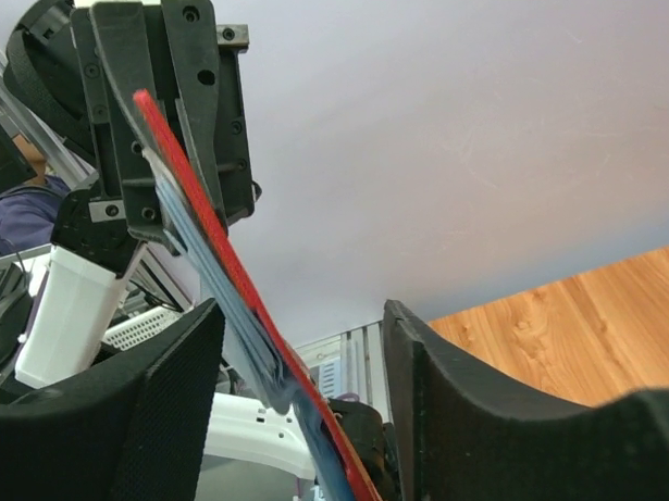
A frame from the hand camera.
deeper of the point at x=663, y=162 and the point at x=44, y=238: The point at x=44, y=238
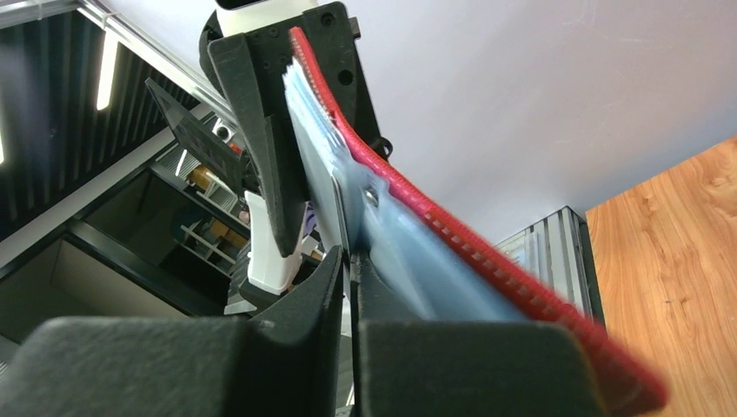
deeper of the point at x=388, y=94 and the point at x=213, y=287: The point at x=213, y=287
